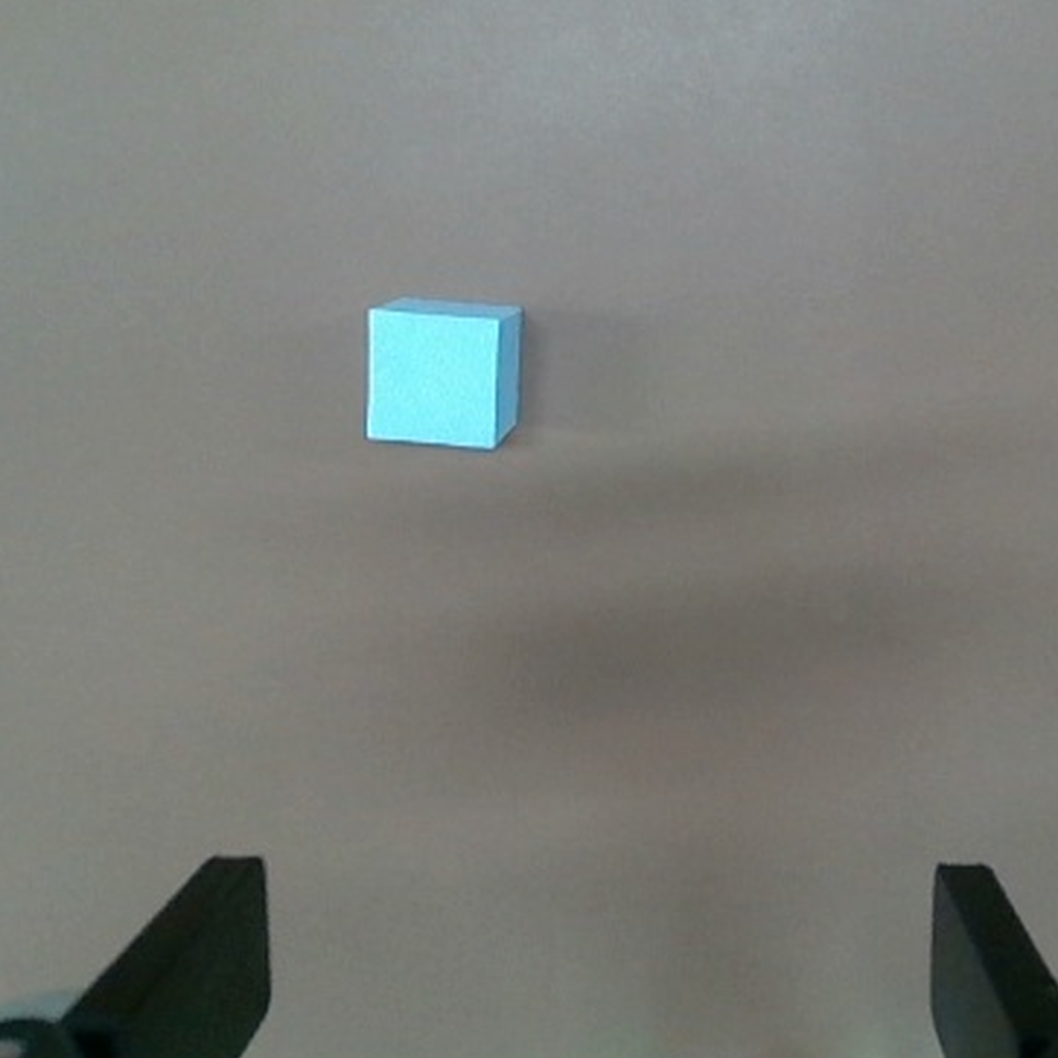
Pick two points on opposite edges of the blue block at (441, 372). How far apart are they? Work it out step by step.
True size ≈ 6.6 cm
Opposite edges: (371, 369), (517, 376)
Size in pixels = sqrt((517 - 371)^2 + (376 - 369)^2) = 146 px
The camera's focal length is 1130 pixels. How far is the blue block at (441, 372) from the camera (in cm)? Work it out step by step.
Depth = focal length * true size / size in pixels = 1130 * 6.6 / 146 = 51.1 cm
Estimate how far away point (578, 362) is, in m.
0.564
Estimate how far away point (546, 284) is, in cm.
55.6
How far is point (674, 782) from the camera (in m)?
0.617
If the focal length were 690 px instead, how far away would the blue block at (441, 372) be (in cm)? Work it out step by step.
Depth = focal length * true size / size in pixels = 690 * 6.6 / 146 = 31.2 cm
